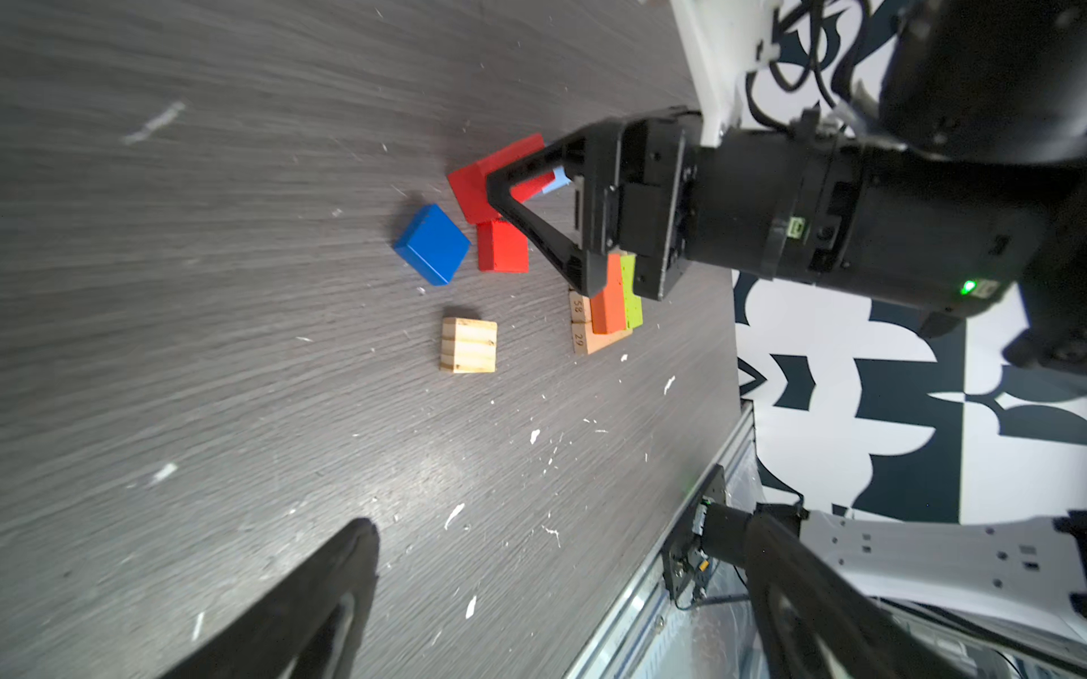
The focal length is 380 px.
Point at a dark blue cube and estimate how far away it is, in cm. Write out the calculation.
Pixel: (432, 244)
Endpoints: (414, 267), (455, 225)
Size in pixels = √((455 - 414)² + (267 - 225)²) = 59 px
Physical size ≈ 3.1 cm
Depth = focal length × physical size / size in pixels = 380 × 3.1 / 59 = 20.0 cm
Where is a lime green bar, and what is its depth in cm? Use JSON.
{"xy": [636, 321], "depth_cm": 33.9}
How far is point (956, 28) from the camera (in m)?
0.10
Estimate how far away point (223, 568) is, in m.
0.15
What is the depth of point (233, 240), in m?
0.15
